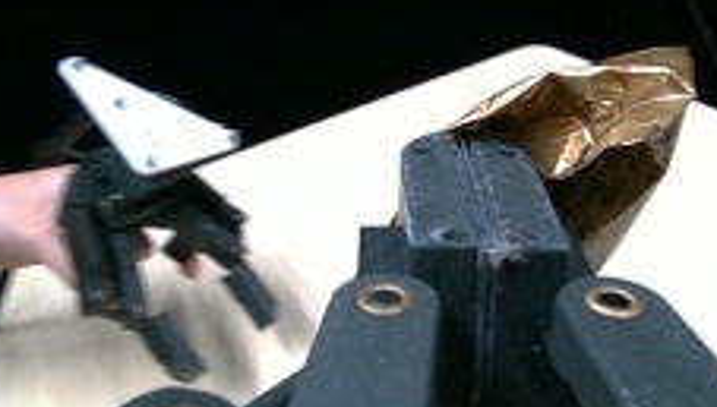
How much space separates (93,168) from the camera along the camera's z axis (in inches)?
14.58

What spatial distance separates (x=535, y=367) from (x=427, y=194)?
0.082 feet

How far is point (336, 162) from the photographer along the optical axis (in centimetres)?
61.9

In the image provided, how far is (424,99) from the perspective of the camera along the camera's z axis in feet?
2.259

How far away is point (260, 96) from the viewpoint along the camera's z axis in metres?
1.123

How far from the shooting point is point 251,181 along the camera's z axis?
619 mm

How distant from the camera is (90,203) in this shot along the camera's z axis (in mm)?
364

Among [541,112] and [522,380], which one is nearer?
[522,380]

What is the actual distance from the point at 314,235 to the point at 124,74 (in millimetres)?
627

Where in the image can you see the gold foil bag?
(598, 118)

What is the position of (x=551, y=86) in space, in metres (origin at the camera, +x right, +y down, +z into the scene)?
(0.032, -0.019, 0.111)

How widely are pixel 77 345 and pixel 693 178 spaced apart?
45.0 centimetres

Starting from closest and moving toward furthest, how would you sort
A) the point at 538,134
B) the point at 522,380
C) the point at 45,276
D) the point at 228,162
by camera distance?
the point at 522,380
the point at 538,134
the point at 45,276
the point at 228,162

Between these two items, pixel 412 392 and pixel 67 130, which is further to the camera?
pixel 67 130

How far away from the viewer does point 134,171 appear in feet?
1.153

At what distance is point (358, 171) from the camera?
0.597 metres

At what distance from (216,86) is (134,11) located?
0.554ft

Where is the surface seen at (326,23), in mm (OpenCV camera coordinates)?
(-51, -297, 1110)
